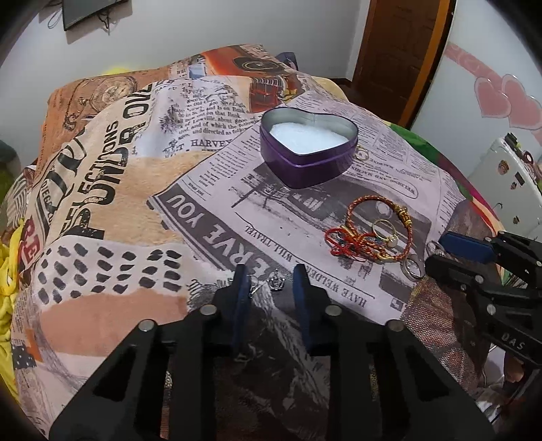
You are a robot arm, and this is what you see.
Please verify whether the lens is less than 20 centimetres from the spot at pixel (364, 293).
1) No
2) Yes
2
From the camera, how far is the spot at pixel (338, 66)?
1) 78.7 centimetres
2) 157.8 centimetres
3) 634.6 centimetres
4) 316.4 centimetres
2
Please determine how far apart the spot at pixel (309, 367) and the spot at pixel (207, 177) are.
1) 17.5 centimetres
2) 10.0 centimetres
1
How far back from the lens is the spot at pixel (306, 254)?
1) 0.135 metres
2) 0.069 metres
1
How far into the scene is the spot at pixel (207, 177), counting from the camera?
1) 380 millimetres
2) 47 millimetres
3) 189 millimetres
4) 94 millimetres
3
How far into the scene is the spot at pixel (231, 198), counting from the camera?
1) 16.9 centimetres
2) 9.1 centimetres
1
